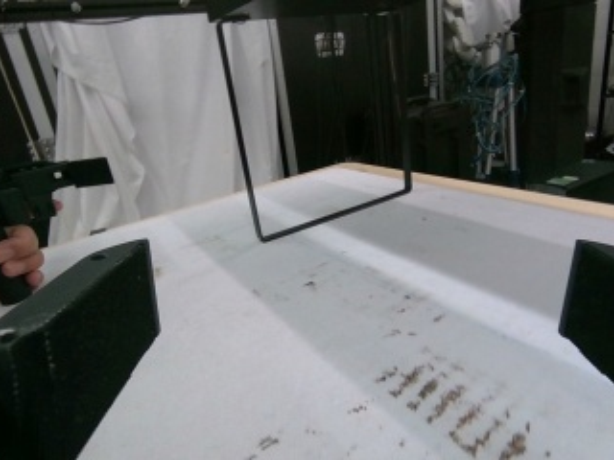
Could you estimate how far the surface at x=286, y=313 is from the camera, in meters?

About 0.29 m.

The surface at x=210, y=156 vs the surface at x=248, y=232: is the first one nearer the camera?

No.

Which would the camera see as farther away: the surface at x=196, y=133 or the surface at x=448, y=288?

The surface at x=196, y=133, it's more distant.

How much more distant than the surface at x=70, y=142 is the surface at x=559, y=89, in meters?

by 0.46 m

